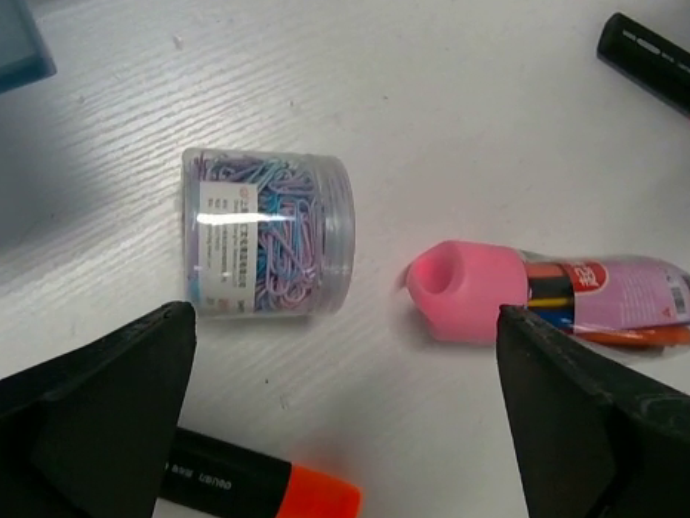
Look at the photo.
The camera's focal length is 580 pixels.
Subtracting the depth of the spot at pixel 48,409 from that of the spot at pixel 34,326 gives 5 in.
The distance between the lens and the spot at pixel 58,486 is 3 in.
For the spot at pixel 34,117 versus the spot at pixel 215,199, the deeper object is the spot at pixel 34,117.
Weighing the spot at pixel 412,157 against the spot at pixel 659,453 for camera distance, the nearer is the spot at pixel 659,453.
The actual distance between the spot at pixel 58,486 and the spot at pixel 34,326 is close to 6 in.
